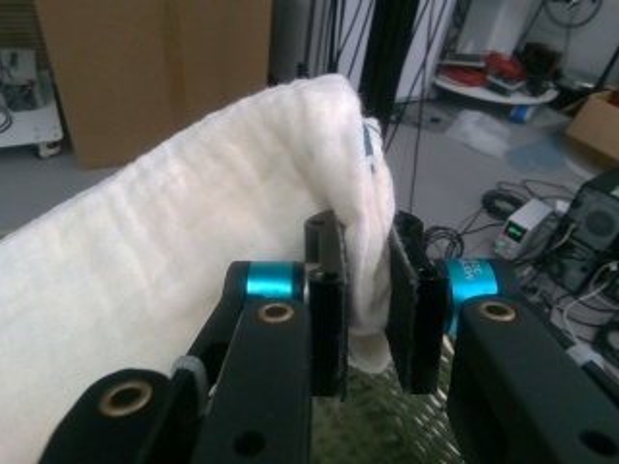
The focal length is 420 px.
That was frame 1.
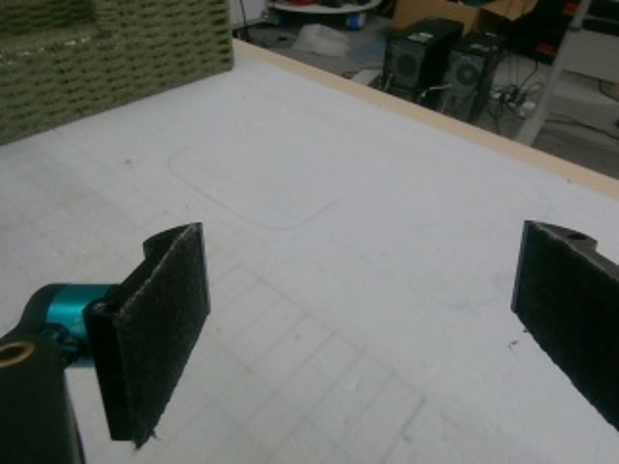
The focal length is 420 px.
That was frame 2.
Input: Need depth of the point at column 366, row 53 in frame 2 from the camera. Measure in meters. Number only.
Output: 2.50
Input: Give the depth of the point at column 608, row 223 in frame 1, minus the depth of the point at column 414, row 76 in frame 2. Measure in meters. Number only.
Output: -0.39
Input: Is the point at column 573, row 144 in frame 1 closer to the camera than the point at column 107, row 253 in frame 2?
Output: No.
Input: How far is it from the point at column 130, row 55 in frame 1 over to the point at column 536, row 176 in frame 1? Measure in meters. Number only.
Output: 1.82
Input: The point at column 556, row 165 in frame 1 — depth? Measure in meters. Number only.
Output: 2.11
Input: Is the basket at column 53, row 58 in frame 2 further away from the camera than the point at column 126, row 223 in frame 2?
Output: Yes.
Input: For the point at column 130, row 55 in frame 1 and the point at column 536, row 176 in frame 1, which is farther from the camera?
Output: point at column 536, row 176 in frame 1
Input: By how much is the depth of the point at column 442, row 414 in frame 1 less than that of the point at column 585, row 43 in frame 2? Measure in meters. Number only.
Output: 1.26
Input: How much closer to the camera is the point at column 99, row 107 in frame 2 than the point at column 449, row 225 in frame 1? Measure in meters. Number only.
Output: 1.22
